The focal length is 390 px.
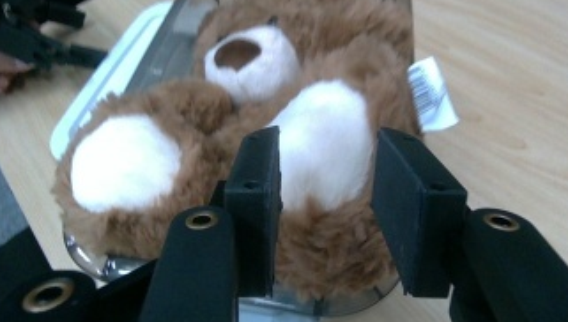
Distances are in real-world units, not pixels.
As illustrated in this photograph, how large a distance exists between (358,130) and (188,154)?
8.2 cm

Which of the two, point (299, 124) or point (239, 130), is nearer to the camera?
point (299, 124)

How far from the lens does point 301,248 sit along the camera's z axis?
0.133 meters

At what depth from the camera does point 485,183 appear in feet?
1.008

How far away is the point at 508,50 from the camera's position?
37.9cm

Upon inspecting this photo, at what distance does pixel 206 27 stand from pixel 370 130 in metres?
0.196

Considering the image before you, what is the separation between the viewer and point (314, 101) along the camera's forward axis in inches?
5.32

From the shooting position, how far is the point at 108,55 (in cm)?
43.3

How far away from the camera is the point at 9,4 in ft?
1.223

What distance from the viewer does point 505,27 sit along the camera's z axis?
1.300ft

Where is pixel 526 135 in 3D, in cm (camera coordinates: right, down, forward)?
(20.9, -2.2, 32.6)

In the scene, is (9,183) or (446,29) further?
(446,29)

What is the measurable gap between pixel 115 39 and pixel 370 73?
1.391 ft

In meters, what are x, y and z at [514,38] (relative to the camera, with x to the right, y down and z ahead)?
(0.238, -0.127, 0.387)

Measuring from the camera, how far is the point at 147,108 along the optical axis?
18.0 centimetres

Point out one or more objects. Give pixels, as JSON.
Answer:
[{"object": "white tag", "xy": [432, 94]}]
